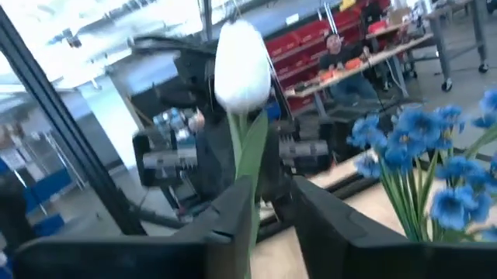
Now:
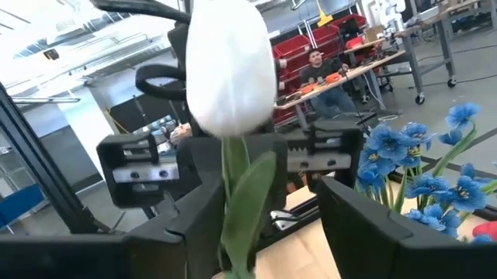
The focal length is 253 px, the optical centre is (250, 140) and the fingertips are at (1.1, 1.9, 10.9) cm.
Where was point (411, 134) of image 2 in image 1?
[445, 115]
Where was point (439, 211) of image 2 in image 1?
[471, 192]
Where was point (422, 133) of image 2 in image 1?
[456, 115]
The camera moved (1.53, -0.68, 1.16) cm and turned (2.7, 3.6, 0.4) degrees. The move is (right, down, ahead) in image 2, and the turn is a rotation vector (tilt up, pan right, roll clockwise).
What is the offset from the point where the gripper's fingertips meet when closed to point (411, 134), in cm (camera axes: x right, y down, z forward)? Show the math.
Match in image 1: (445, 115)
Lens distortion: small
Corrected for the turn = (445, 115) rotated by (-2.7, -3.6, -0.4) degrees = (420, 127)
Parallax in x = 420 - 411 = 9 px, too small to triangulate
Depth ≈ 23.8 cm
Right of the camera ≈ 15.4 cm
Down from the camera ≈ -0.6 cm
Offset = (right, down, depth) - fingertips = (15.4, -0.6, 23.8) - (1.1, 1.9, 10.9) = (14.3, -2.5, 12.9) cm
If I closed now, would that point be between the fingertips? no
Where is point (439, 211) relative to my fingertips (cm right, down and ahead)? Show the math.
Match in image 1: (471, 192)
Lens distortion: small, but the parallax is too slight for a reliable depth
Depth ≈ 21.9 cm
Right of the camera ≈ 16.7 cm
Down from the camera ≈ 6.3 cm
Offset = (right, down, depth) - fingertips = (16.7, 6.3, 21.9) - (1.1, 1.9, 10.9) = (15.6, 4.4, 11.0) cm
If I closed now, would that point be between the fingertips? no
